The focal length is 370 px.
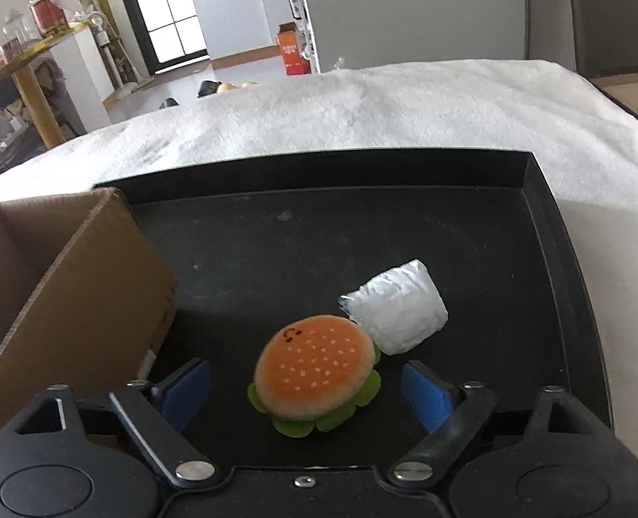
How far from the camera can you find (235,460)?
154mm

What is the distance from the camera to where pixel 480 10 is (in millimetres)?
1134

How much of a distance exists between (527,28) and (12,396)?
5.862 feet

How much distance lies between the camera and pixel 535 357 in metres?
0.164

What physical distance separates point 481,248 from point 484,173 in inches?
2.75

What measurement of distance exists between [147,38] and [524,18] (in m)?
2.809

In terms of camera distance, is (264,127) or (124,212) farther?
(264,127)

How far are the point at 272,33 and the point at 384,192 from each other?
2.476 meters

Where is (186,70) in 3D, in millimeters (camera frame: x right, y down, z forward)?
(-1057, -1546, 2591)

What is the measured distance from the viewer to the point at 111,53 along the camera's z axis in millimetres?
2361

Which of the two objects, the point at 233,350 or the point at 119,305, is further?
the point at 233,350

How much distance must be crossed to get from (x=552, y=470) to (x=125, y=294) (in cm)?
18.6

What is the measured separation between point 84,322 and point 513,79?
1.824 feet

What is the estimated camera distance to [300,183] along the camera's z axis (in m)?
0.293

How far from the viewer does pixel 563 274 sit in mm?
179

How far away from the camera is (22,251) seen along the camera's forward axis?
225 mm

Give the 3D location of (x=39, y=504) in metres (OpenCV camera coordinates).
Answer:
(-0.044, 0.038, 0.036)

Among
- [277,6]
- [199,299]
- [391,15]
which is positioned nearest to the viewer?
[199,299]

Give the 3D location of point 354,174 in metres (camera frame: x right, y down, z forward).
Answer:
(0.027, -0.065, 0.279)

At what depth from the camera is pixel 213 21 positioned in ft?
6.985

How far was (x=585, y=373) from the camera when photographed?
0.442 ft

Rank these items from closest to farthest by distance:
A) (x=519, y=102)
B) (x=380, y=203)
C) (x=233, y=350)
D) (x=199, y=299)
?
(x=233, y=350), (x=199, y=299), (x=380, y=203), (x=519, y=102)
